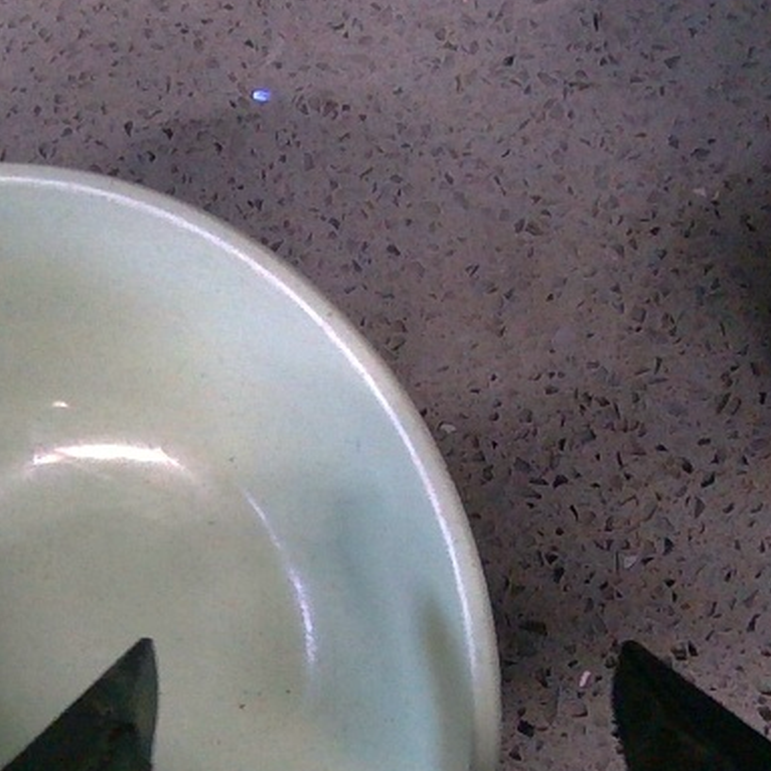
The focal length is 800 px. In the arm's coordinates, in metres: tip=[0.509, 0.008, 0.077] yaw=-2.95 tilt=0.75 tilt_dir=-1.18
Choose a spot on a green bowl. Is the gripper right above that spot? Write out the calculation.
Green bowl: pixel (9, 421)
Spot straight below the gripper: (383, 658)
Offset right in the image ≈ -0.062 m
Offset up in the image ≈ 0.038 m
Image right, in the arm's axes = (cos(yaw), sin(yaw)) = (cos(-2.95), sin(-2.95)) = (-0.982, -0.190)
Image up, in the arm's axes = (-sin(yaw), cos(yaw)) = (0.190, -0.982)
Move = offset right * image right + offset up * image up = -0.062 * (-0.982, -0.190) + 0.038 * (0.190, -0.982) = (0.068, -0.026) m
Target = tip + move = (0.509, 0.008) + (0.068, -0.026) = (0.577, -0.018) m
Distance to move = sqrt(0.068^2 + (-0.026)^2) = 0.073 m
Lined up (within 0.02 m)? 0.073 >= 0.02, so no
